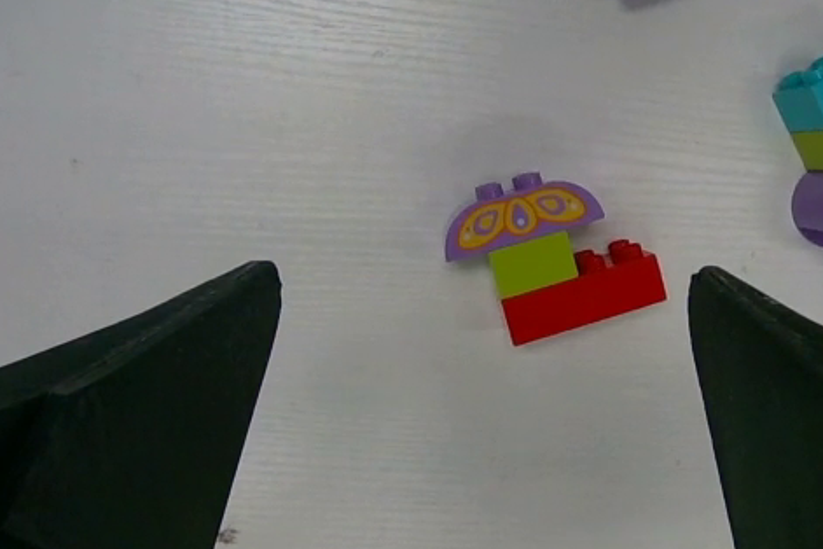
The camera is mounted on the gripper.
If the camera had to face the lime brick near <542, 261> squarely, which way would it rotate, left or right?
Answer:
right
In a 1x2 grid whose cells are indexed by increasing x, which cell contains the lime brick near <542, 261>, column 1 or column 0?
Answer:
column 1
